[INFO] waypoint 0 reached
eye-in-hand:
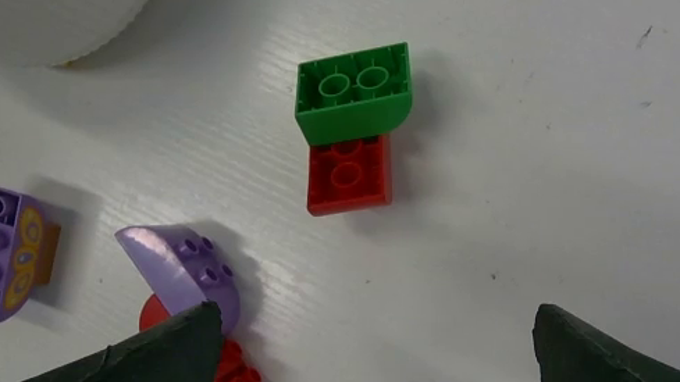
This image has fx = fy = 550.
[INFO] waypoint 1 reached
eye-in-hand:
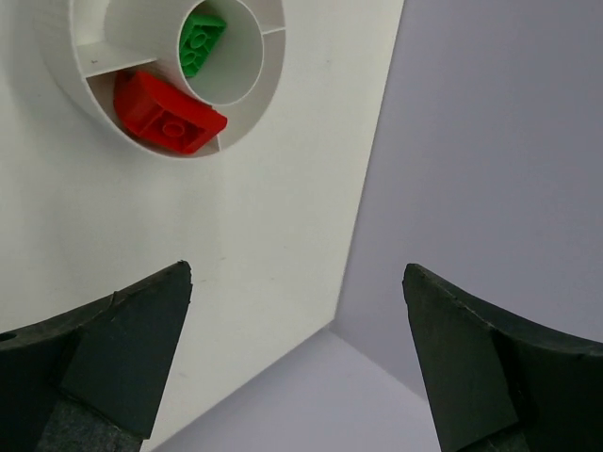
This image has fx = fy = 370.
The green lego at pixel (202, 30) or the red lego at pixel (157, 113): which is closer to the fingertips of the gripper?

red lego

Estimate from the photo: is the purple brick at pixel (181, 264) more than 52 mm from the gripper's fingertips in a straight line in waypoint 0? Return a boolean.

true

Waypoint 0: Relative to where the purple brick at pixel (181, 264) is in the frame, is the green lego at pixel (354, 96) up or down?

up

